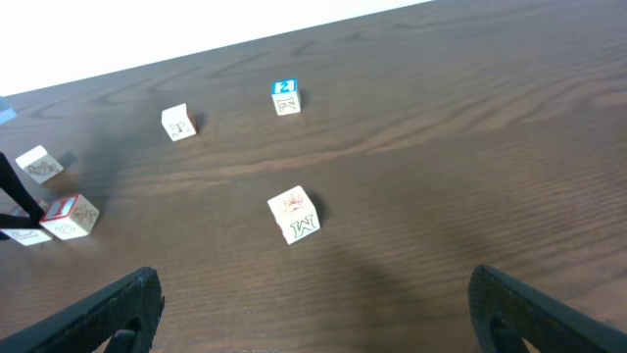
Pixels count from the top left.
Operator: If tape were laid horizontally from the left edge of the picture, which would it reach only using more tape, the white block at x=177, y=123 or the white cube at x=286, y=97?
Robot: The white cube.
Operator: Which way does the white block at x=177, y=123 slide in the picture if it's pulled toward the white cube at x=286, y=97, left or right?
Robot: Right.
